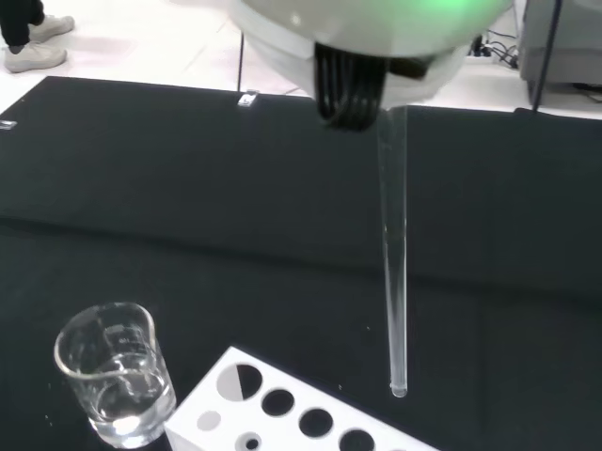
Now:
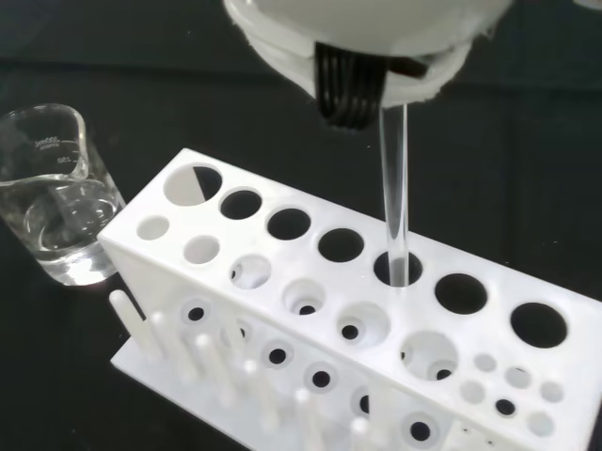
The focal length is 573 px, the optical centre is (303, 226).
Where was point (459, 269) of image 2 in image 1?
out of view
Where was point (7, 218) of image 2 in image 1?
[83, 398]
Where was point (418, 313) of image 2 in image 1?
out of view
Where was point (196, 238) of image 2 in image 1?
[244, 434]
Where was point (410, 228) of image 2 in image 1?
[404, 408]
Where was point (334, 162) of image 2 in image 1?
[340, 340]
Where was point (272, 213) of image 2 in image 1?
[303, 413]
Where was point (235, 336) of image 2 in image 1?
out of view
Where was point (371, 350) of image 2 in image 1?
out of view
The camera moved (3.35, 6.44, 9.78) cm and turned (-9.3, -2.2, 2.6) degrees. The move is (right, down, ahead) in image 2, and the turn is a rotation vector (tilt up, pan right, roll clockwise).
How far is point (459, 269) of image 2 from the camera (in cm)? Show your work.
Same point in image 1: out of view, so can't triangulate
Estimated depth ≈ 25.2 cm
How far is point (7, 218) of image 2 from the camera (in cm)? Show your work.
Same point in image 1: (83, 398)
Lens distortion: small
Without the rotation = (83, 398) rotated by (9.3, 2.2, -2.6) degrees = (121, 308)
Parallax in x = 121 - 7 = 114 px
Pixels from centre = 121 - 303 = -182 px
Depth = (focal length · move right - pixels from centre · move ahead) / parallax = (573 · 3.35 - (-182) · 9.78) / 114 = (1919.55 - (-1779.96)) / 114 = 3699.51 / 114 = 32.5 cm
